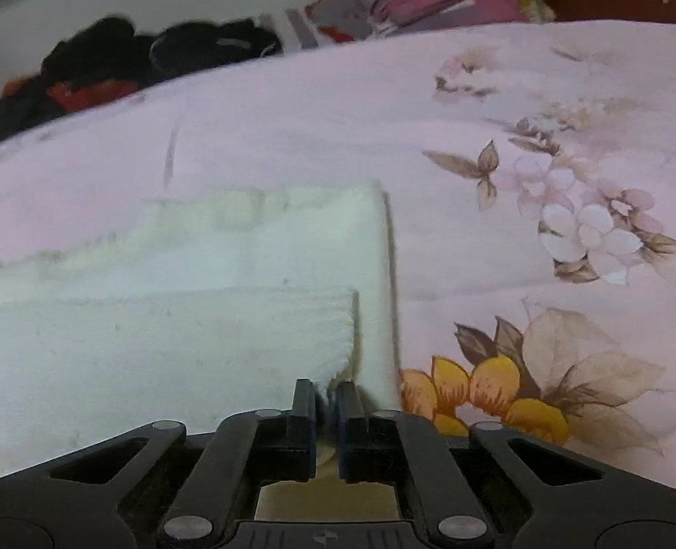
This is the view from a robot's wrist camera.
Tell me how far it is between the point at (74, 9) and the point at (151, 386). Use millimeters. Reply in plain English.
Straight line: 1879 mm.

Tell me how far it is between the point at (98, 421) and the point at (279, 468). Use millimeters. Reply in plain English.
Straight line: 101 mm.

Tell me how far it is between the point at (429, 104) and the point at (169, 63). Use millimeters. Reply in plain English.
Straight line: 936 mm.

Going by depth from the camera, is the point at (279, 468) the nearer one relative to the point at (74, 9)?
Yes

